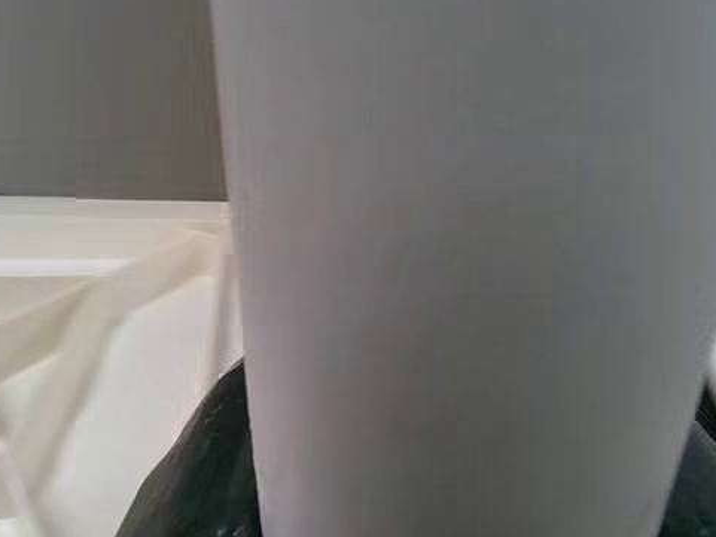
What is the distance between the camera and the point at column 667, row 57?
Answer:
4.6 cm.
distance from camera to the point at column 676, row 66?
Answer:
4.6 cm.
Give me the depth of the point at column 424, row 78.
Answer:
4.5 cm.
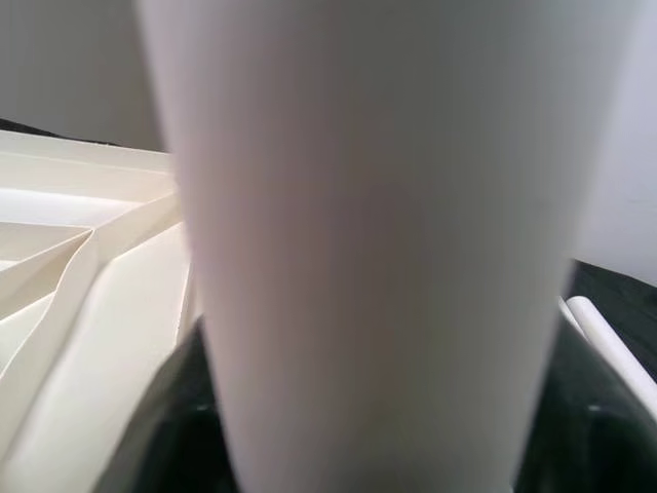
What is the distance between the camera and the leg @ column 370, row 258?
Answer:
5.3 cm.
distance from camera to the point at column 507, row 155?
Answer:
5.0 cm.
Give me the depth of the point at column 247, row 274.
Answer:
6.1 cm.
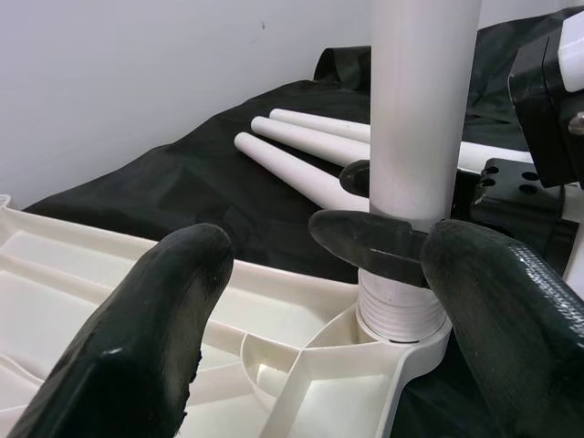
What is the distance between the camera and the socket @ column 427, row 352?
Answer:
18.6 cm.
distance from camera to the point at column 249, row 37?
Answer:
64.8 cm.
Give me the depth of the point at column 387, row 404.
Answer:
17.3 cm.
